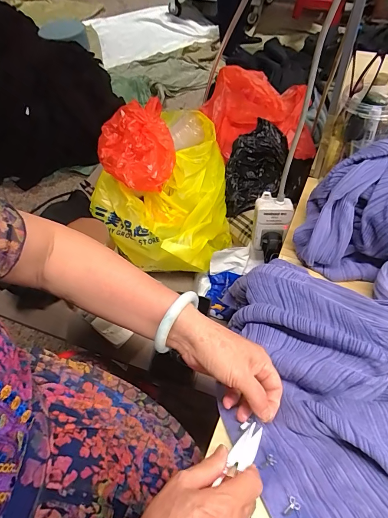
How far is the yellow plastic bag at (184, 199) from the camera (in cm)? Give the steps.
Opposite edges: (192, 111), (192, 272)
Actual span ≈ 33.3 cm
Apparent span = 272 − 111 = 161 px
Focal length ≈ 340 px
Distance from the camera = focal length × actual span ÷ apparent span = 340 × 33.3 ÷ 161 = 70.3 cm
